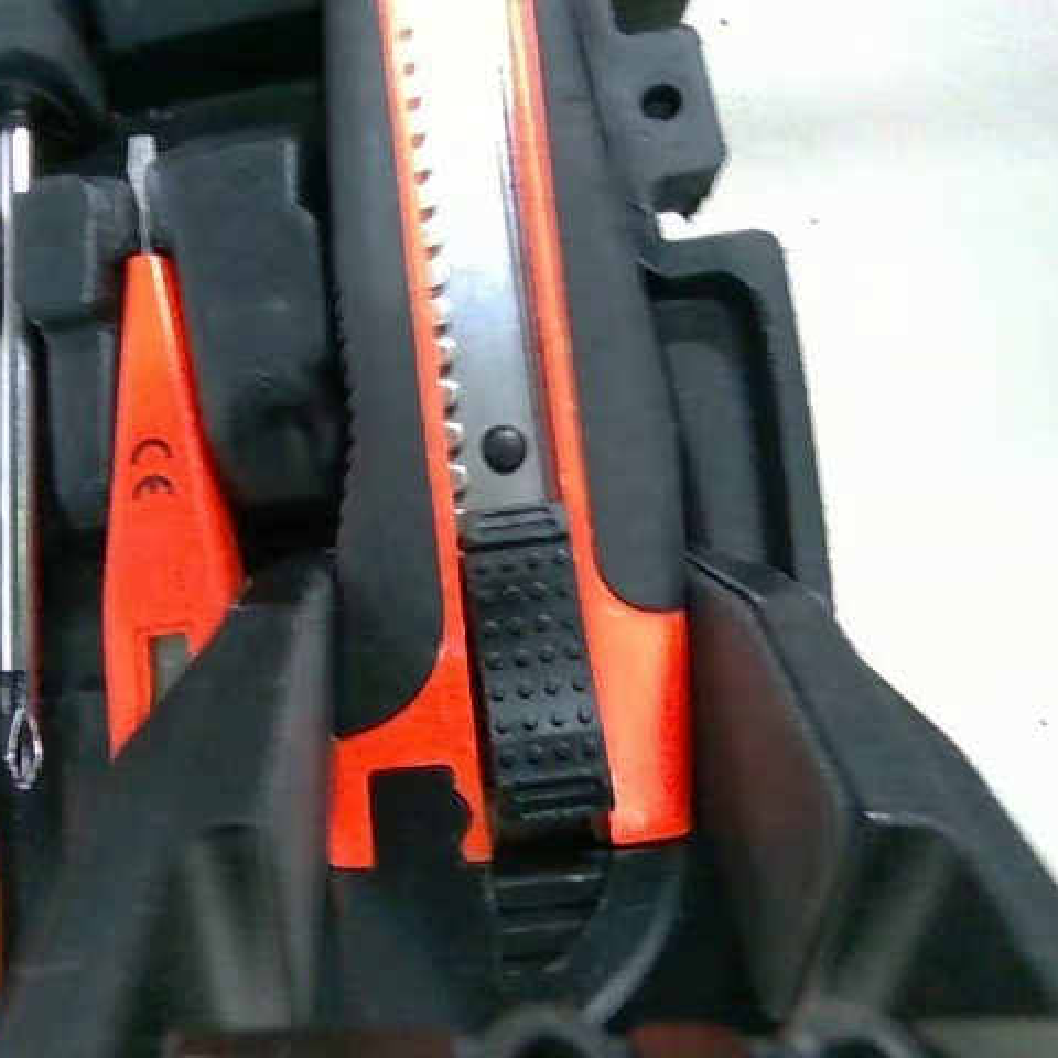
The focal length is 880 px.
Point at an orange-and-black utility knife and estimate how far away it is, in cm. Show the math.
Pixel: (512, 552)
Endpoints: (354, 434), (674, 433)
Span in pixels = √((674 - 354)² + (434 - 433)²) = 320 px
Actual span ≈ 3.6 cm
Distance from the camera = focal length · actual span / span in pixels = 880 · 3.6 / 320 = 9.9 cm
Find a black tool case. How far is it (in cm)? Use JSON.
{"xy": [851, 904], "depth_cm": 6.4}
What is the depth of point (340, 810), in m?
0.090
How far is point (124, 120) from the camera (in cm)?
12.9
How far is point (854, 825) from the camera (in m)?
0.062
